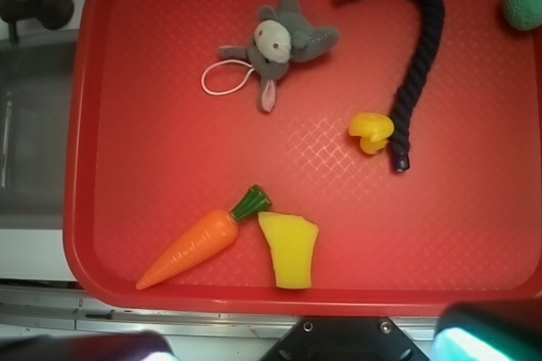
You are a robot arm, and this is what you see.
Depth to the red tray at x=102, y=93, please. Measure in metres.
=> About 0.290 m.
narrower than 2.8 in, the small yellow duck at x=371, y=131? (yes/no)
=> yes
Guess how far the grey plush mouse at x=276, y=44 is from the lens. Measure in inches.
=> Roughly 10.2 in.
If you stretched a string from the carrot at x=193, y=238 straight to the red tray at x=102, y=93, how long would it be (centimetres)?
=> My estimate is 16.2 cm.
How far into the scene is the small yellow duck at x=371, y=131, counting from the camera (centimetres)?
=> 27.5 cm, roughly.
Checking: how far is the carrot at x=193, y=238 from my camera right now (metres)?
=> The carrot at x=193, y=238 sits about 0.260 m away.
